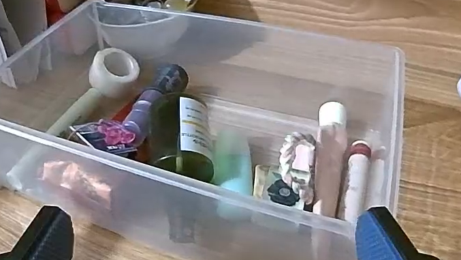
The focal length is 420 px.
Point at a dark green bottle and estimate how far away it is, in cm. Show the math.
Location: (179, 139)
Opposite edges: (149, 137), (212, 137)
Size in pixels = 212 - 149 = 63 px
Physical size: about 3.9 cm
Depth = focal length * physical size / size in pixels = 420 * 3.9 / 63 = 26.0 cm
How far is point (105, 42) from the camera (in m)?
0.368
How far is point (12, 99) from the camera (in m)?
0.277
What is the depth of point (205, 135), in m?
0.260
